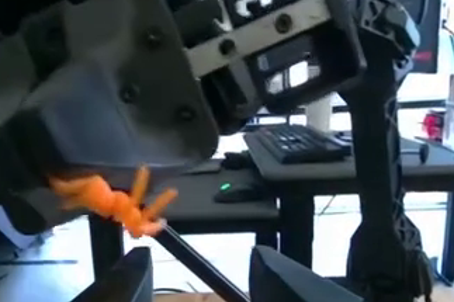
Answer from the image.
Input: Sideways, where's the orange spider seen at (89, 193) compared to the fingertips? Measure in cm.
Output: 2.6 cm to the left to line up with the orange spider seen at (89, 193).
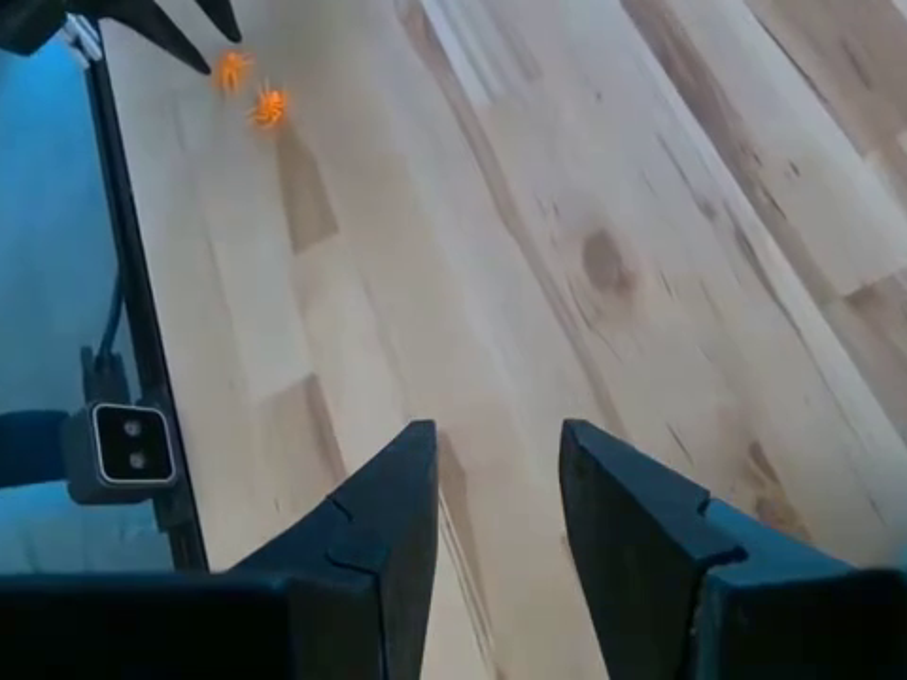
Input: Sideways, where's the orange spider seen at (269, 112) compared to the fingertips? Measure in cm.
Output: 12.3 cm to the left to line up with the orange spider seen at (269, 112).
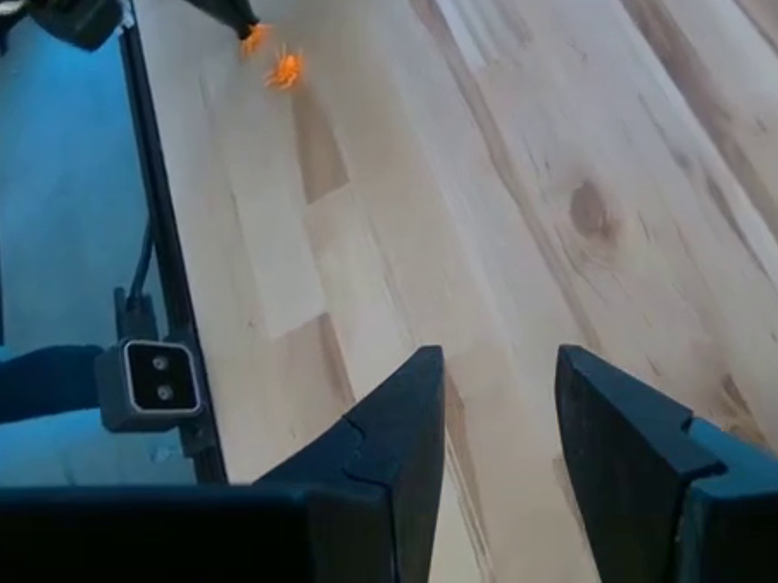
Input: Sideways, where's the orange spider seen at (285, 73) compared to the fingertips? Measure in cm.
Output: 12.7 cm to the left to line up with the orange spider seen at (285, 73).
